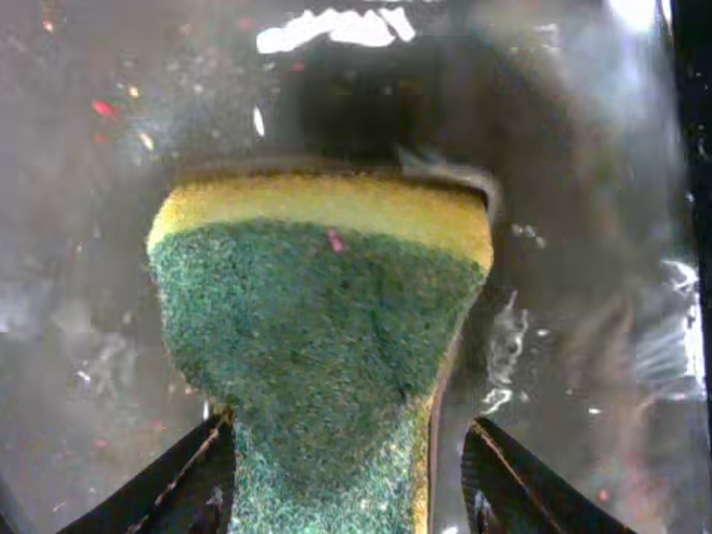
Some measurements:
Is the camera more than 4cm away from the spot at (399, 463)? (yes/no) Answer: yes
